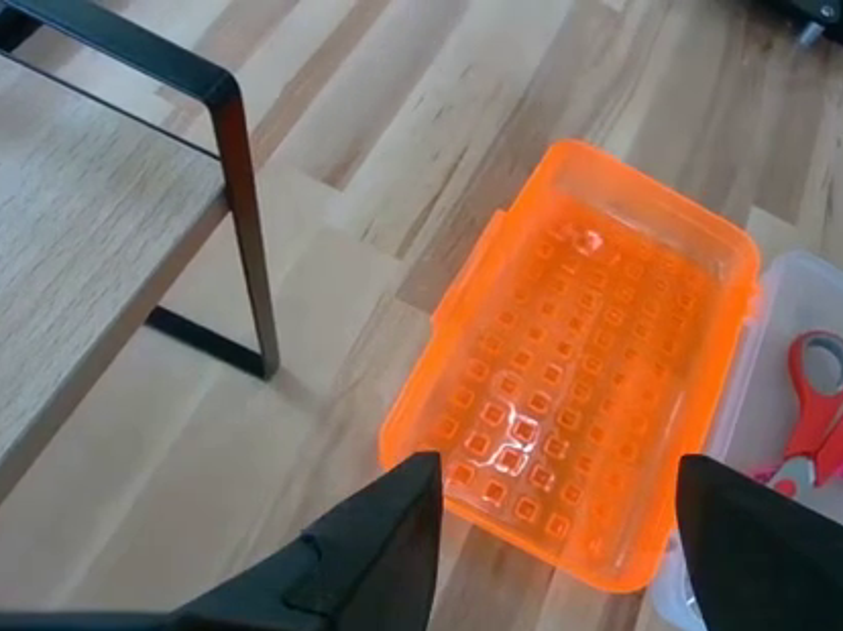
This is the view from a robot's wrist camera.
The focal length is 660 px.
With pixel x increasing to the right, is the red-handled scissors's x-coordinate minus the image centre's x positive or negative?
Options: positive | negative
positive

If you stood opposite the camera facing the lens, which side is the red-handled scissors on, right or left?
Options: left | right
left

